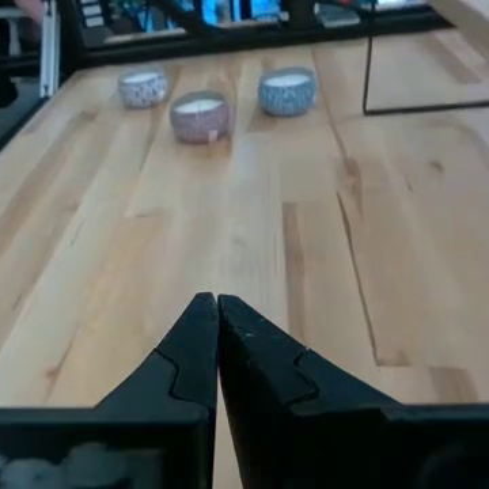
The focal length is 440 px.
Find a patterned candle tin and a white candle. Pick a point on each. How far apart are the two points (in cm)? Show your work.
Patterned candle tin: pixel (288, 83), depth ≈ 45.7 cm
White candle: pixel (204, 103), depth ≈ 46.4 cm
Difference across the image ≈ 8.9 cm
Depth difference = 46.4 − 45.7 = 0.7 cm
Distance = √(difference across the image² + depth difference²) = √(8.9² + 0.7²) = 8.9 cm
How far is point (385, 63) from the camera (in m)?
0.56
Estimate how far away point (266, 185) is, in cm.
38.1
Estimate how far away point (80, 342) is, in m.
0.28
